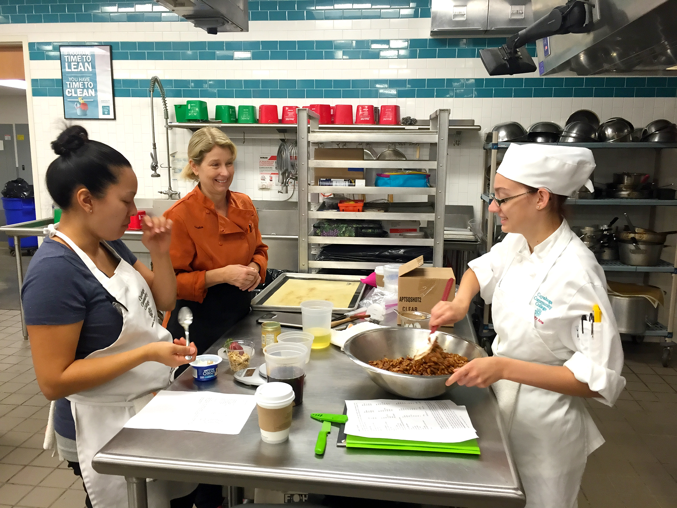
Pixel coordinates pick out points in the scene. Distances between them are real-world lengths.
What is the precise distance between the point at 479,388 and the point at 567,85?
4.29 metres

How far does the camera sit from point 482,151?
5082mm

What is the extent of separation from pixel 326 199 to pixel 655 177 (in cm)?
346

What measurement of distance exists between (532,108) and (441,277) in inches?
139

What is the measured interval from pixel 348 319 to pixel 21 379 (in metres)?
3.17

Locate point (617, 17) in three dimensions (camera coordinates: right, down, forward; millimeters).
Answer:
(701, -594, 1231)

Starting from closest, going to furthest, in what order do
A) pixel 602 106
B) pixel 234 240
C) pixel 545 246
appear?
pixel 545 246 → pixel 234 240 → pixel 602 106

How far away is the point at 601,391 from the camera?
1316 millimetres

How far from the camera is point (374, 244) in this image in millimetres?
3461

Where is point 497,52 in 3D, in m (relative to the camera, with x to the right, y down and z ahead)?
(0.65, -0.83, 2.01)

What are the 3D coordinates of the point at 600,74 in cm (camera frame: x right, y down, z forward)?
(97, -66, 182)

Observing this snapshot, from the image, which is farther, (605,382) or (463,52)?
(463,52)

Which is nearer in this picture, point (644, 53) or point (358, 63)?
point (644, 53)

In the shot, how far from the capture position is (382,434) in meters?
1.24

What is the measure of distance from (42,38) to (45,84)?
493 mm

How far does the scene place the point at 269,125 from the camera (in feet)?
16.1

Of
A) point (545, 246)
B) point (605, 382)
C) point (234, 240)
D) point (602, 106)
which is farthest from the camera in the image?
point (602, 106)

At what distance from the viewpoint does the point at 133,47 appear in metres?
5.29

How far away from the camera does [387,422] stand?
1.31 metres

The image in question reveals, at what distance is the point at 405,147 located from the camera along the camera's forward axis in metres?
5.17

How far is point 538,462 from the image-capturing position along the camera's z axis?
5.09 feet

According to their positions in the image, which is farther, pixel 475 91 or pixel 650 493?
pixel 475 91

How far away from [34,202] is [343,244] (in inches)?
289
